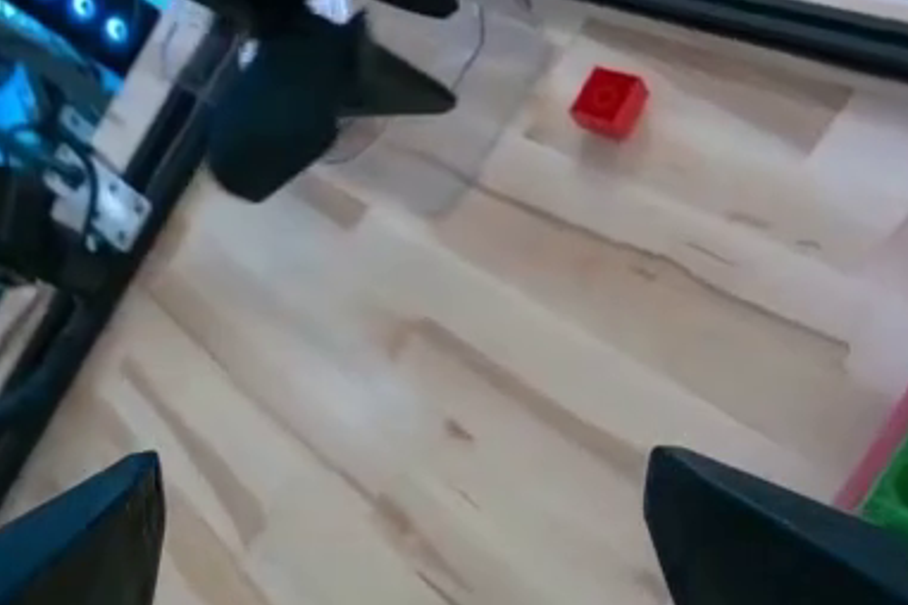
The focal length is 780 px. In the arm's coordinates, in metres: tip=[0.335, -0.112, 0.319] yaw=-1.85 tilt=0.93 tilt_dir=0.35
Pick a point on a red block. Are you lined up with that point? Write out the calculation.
Red block: at (608, 96)
Spot straight below the gripper: (810, 595)
Offset right in the image ≈ -0.050 m
Offset up in the image ≈ 0.281 m
Image right, in the arm's axes = (cos(yaw), sin(yaw)) = (cos(-1.85), sin(-1.85)) = (-0.276, -0.961)
Image up, in the arm's axes = (-sin(yaw), cos(yaw)) = (0.961, -0.276)
Move = offset right · image right + offset up · image up = -0.050 · (-0.276, -0.961) + 0.281 · (0.961, -0.276) = (0.284, -0.030) m
New position = tip + move = (0.335, -0.112) + (0.284, -0.030) = (0.619, -0.142) m
Length of the move = √(0.284² + (-0.030)²) = 0.286 m
Lined up (within 0.02 m)? 0.286 ≥ 0.02, so no
